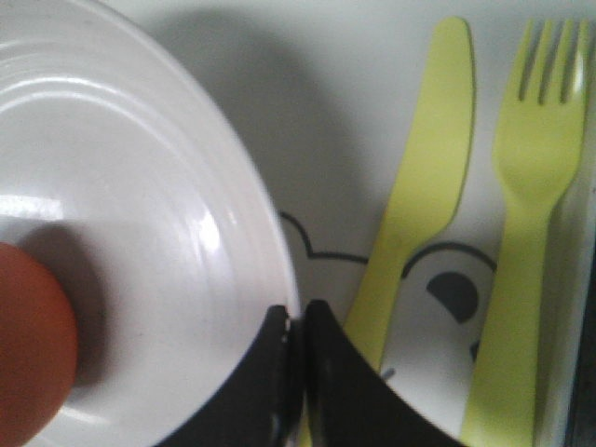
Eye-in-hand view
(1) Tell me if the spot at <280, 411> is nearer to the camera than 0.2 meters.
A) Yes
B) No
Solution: A
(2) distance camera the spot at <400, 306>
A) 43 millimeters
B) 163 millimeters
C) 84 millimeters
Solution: B
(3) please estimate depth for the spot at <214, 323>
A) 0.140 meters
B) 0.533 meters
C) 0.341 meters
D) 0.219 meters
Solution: A
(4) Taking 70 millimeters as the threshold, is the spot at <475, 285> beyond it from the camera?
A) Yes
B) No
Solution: A
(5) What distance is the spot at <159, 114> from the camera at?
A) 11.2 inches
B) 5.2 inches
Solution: B
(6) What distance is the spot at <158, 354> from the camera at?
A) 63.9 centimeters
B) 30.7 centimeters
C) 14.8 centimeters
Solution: C
